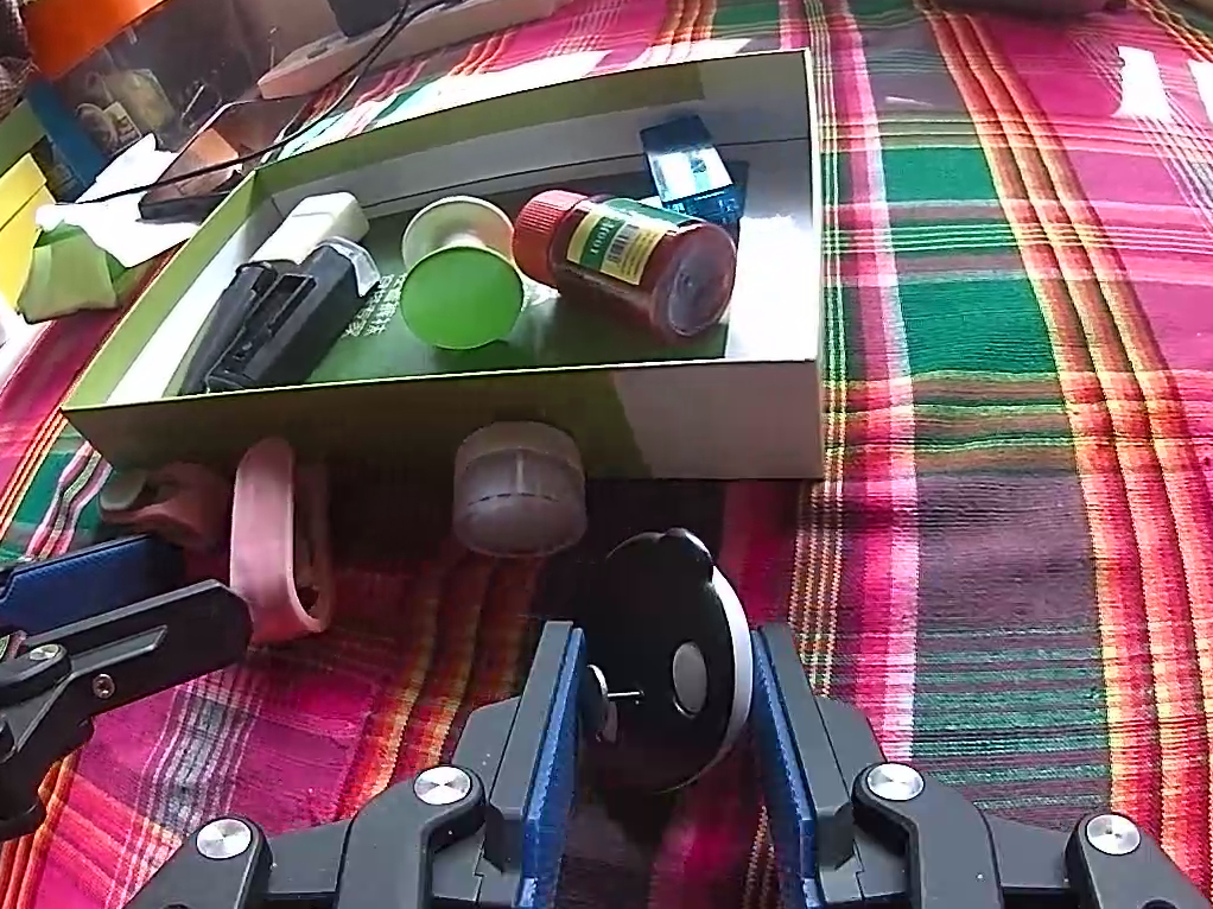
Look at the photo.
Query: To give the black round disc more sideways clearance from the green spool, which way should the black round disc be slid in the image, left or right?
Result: Right.
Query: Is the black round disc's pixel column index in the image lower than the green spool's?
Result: No.
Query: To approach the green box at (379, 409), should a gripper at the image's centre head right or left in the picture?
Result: Left.
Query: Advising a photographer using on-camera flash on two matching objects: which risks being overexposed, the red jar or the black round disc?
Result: The black round disc.
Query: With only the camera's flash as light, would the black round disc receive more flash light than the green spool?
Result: Yes.
